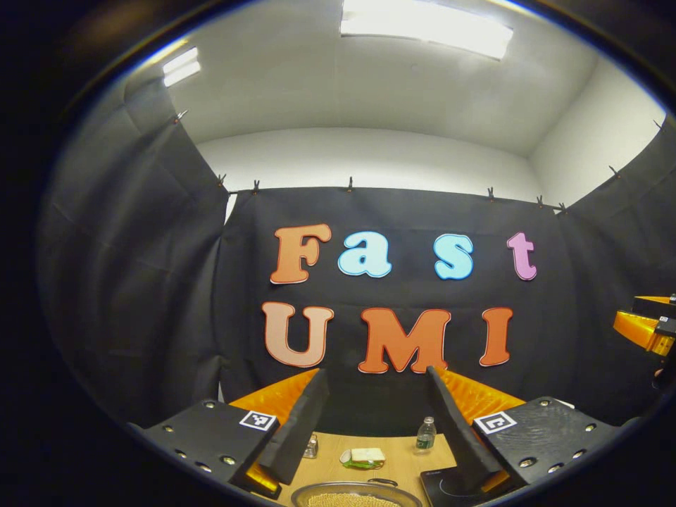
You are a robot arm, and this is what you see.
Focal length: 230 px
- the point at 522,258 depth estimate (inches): 29.4
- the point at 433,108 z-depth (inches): 62.5
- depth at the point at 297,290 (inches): 35.6
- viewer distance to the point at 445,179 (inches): 74.9
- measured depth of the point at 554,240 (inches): 27.4
